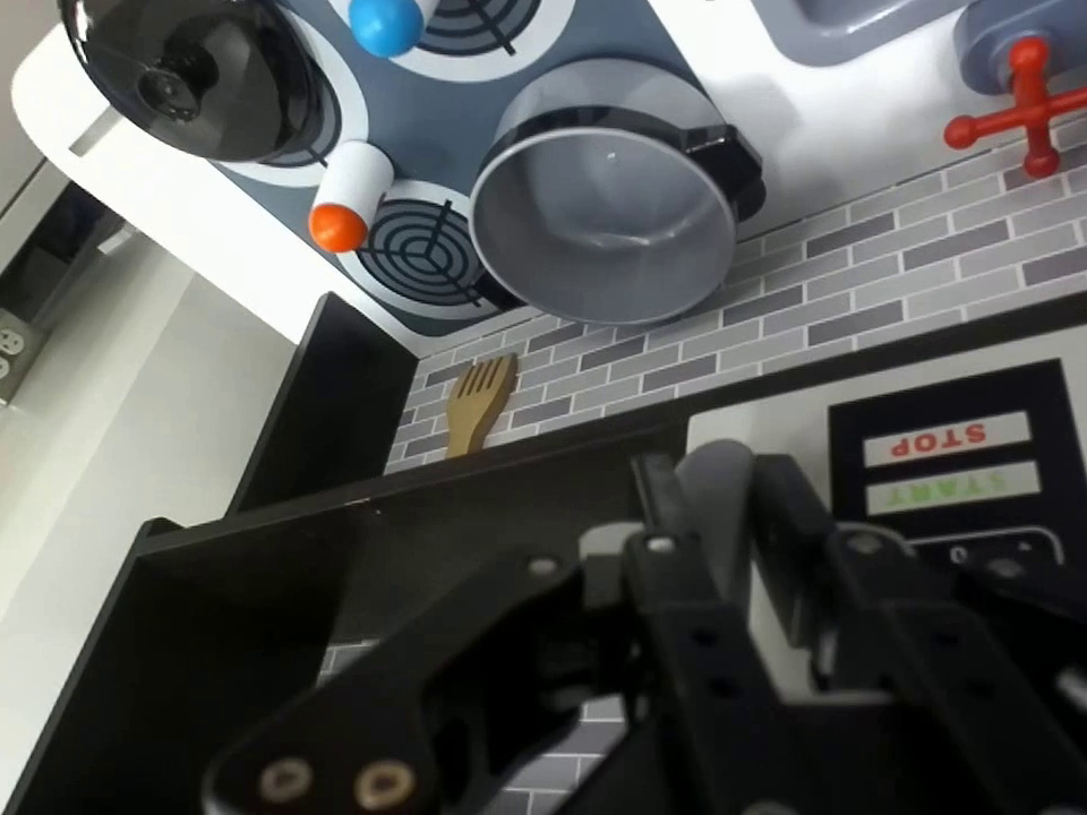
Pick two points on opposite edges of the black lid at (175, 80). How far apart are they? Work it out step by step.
Real span ≈ 10.9 cm
Edges: (93, 80), (315, 80)
Span in pixels = 315 − 93 = 222 px
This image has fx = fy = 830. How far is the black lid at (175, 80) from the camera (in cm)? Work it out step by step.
Depth = focal length × real span ÷ span in pixels = 830 × 10.9 ÷ 222 = 40.8 cm
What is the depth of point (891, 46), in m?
0.350
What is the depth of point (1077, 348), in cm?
17.7
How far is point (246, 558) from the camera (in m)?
0.387
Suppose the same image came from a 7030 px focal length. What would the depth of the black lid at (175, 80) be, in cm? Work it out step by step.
Depth = focal length × real span ÷ span in pixels = 7030 × 10.9 ÷ 222 = 345.2 cm
